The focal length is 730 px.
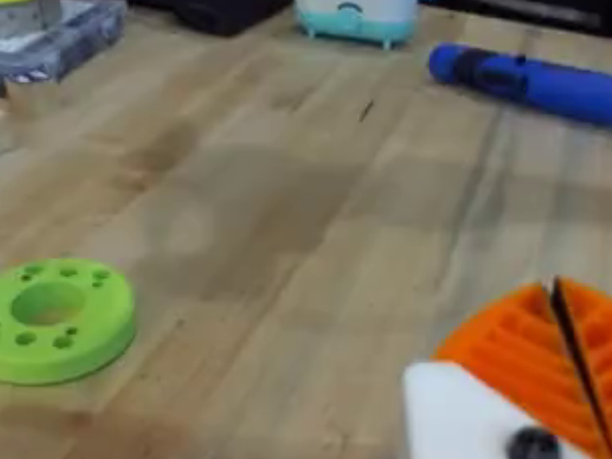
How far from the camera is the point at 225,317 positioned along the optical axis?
1.413 feet

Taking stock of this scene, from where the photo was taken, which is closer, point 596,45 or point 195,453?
point 195,453

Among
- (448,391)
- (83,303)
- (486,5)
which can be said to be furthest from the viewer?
(486,5)

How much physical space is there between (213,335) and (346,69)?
0.42 meters

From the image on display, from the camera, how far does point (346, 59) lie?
781 millimetres

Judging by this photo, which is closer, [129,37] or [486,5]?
[129,37]

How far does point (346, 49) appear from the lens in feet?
2.64

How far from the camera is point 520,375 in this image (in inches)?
4.98

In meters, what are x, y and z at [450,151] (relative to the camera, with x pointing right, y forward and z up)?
(0.123, 0.617, 0.066)

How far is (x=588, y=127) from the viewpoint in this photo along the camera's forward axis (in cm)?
66.8

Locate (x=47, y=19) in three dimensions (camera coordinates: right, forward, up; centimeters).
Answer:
(-23.2, 70.2, 19.0)

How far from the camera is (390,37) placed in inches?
31.30

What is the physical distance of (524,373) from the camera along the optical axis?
12.7 centimetres

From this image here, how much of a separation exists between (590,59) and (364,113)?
325 millimetres

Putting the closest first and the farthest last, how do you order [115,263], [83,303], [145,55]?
[83,303]
[115,263]
[145,55]

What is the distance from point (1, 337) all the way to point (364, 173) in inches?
11.66

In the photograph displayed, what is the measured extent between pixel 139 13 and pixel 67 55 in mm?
182

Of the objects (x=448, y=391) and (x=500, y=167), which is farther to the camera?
(x=500, y=167)

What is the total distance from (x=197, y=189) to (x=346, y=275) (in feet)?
0.47

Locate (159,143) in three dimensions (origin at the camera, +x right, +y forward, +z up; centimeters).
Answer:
(-11.6, 60.6, 6.8)

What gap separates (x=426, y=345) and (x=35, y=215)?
280 mm

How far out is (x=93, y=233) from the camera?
1.632 feet

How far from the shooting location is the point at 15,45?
0.67 metres
